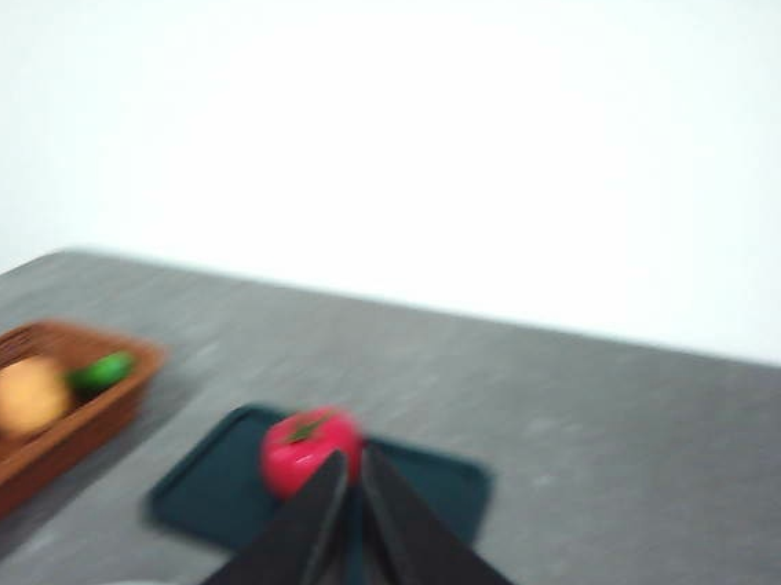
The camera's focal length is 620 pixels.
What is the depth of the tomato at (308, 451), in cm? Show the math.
Actual span ≈ 8.2 cm
Edges: (262, 463), (361, 438)
Apparent span = sqrt((361 - 262)^2 + (463 - 438)^2) = 102 px
Distance = focal length * actual span / apparent span = 620 * 8.2 / 102 = 49.8 cm
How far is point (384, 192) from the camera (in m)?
0.776
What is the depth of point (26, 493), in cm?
52.9
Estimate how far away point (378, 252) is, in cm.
81.9
